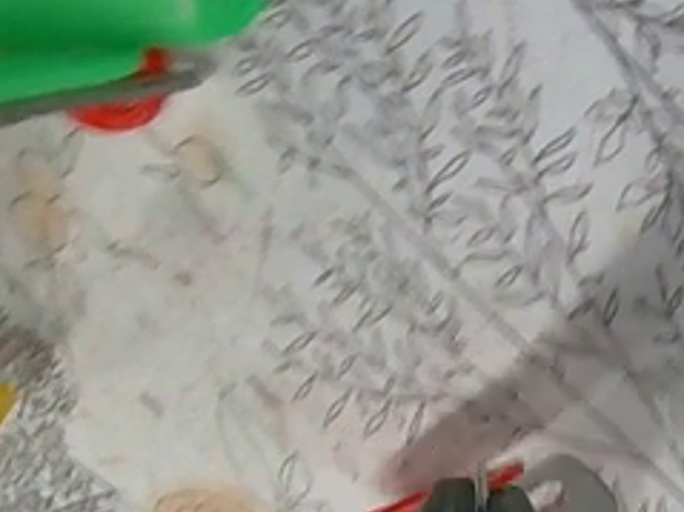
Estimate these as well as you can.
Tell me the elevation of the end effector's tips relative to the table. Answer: 1.1in.
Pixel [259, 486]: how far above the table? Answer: 0.0in.
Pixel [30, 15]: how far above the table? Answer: 0.8in.
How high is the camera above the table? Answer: 5.4in.
